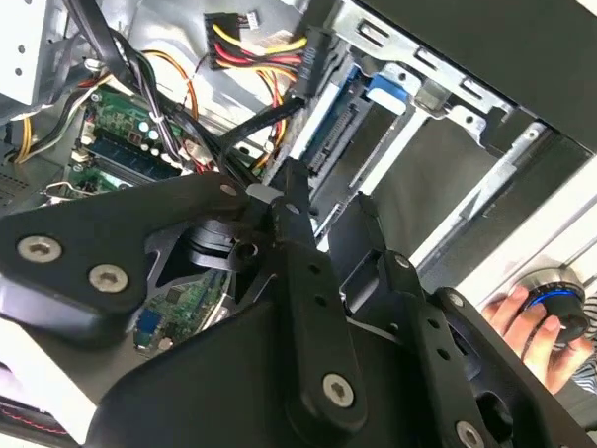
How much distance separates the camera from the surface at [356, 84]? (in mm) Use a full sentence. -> The distance between the lens and the surface at [356, 84] is 173 millimeters.
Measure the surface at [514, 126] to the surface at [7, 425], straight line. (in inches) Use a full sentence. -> A straight line from the surface at [514, 126] to the surface at [7, 425] would be 16.2 inches long.
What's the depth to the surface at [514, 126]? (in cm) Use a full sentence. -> Seen from the camera, the surface at [514, 126] lies at a depth of 15.9 centimeters.
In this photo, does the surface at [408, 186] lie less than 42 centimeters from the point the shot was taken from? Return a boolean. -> True
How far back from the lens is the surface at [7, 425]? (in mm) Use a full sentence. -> The surface at [7, 425] appears at a camera distance of 314 millimeters.
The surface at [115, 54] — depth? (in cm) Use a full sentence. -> The range from the camera to the surface at [115, 54] is 20.0 centimeters.
